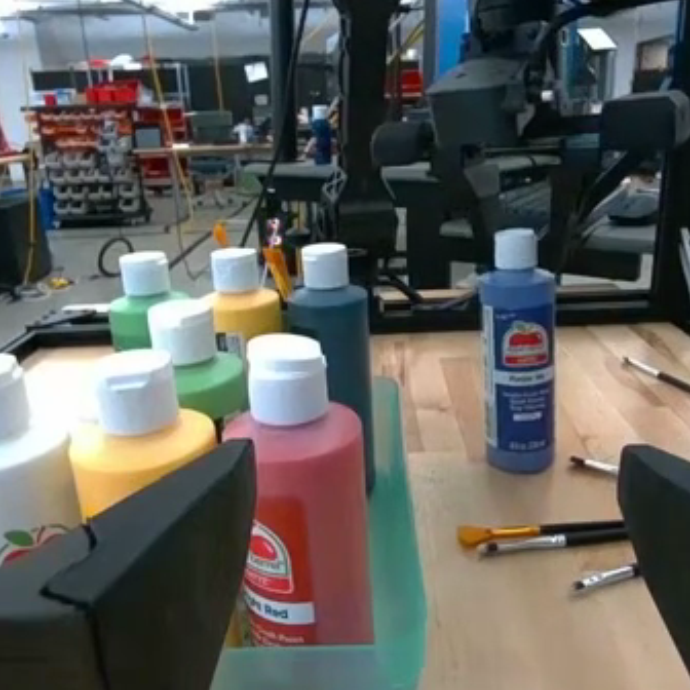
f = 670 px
Input: Which way is the green bottle at (x=142, y=265), left or right of the gripper jaws?
Output: left
Input: From the fingertips, how far forward (along the gripper axis) is the green bottle at (x=142, y=265) (cm)? No need to be exact.
Output: 30
